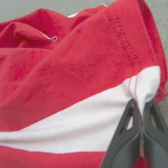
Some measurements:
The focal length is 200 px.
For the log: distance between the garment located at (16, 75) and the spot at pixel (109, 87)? I'd say 0.072 meters.
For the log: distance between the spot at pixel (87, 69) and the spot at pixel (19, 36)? I'd say 0.104 meters.
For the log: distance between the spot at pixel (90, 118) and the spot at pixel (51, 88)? I'd say 0.033 meters.
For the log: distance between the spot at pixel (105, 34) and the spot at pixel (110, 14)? I'd say 0.012 meters.
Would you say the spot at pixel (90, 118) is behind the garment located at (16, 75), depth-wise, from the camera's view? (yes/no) No
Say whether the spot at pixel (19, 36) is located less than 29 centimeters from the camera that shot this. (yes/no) Yes
